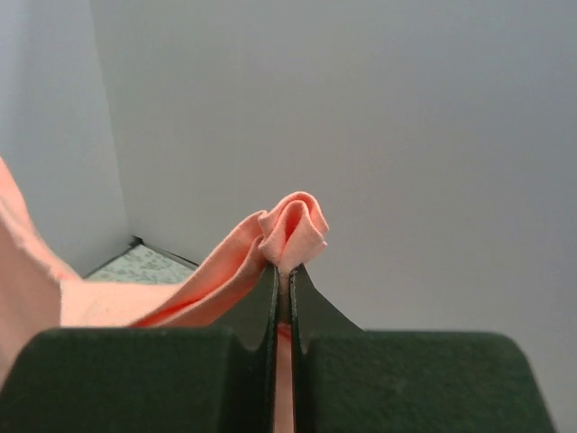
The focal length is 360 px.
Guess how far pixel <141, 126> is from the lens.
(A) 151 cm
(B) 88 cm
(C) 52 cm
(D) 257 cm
B

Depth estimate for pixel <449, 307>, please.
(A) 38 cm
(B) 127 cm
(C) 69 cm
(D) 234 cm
C

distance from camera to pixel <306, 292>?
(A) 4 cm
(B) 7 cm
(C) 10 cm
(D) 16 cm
C

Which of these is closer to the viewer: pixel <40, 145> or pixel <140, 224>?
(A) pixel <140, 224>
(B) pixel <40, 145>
B

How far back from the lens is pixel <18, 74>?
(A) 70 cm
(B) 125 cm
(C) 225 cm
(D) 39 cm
A

